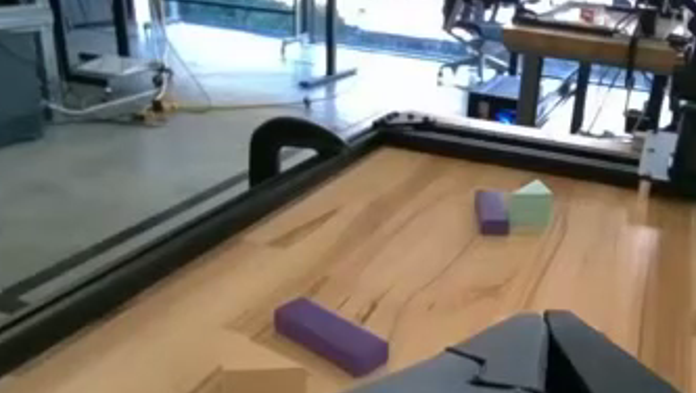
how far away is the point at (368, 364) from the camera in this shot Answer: around 392 mm
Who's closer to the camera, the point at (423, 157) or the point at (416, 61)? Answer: the point at (423, 157)
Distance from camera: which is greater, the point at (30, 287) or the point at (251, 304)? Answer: the point at (30, 287)
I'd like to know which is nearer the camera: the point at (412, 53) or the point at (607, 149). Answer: the point at (607, 149)
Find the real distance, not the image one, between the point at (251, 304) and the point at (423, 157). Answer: around 367 mm
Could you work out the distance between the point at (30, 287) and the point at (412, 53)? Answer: around 2980 mm
